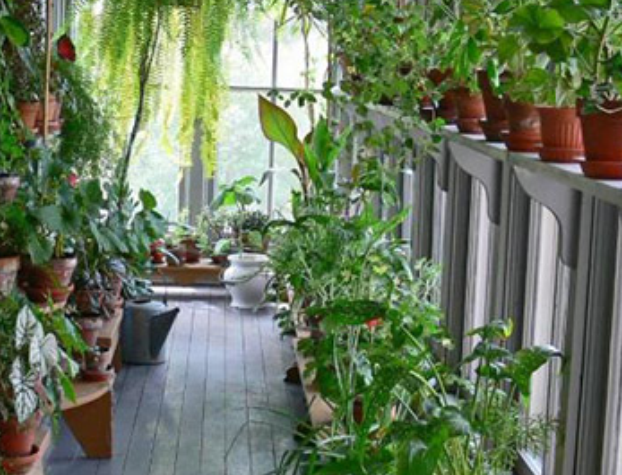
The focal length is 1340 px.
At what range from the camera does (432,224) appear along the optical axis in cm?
547

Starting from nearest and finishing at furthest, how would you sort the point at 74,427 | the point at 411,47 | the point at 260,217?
the point at 411,47 → the point at 74,427 → the point at 260,217

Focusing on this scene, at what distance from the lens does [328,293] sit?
4444 millimetres

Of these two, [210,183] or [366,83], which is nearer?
[366,83]

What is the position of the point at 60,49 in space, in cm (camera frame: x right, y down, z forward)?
(-103, -77, 546)

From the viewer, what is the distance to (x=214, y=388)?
5962 mm

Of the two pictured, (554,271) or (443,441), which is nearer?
(443,441)

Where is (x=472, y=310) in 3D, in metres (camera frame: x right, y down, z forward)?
(0.56, 0.25, 4.66)

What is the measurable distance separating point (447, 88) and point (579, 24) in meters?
1.32

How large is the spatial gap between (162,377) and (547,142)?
3.84 metres

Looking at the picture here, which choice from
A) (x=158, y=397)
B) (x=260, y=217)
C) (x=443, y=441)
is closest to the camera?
(x=443, y=441)

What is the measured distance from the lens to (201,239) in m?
8.14

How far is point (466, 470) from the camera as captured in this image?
3083 mm

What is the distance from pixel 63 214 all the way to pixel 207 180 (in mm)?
4064

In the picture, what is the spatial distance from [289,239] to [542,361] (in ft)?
7.48

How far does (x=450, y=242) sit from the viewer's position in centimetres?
480

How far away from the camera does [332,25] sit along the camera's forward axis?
5305 millimetres

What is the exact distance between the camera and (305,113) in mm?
8520

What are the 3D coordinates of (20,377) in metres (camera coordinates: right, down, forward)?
(-0.80, 0.39, 3.67)

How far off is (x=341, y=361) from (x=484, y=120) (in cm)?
92

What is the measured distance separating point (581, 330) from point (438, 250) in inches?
95.1

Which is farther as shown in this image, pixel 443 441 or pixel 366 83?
pixel 366 83

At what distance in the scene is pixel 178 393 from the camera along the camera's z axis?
5846 millimetres
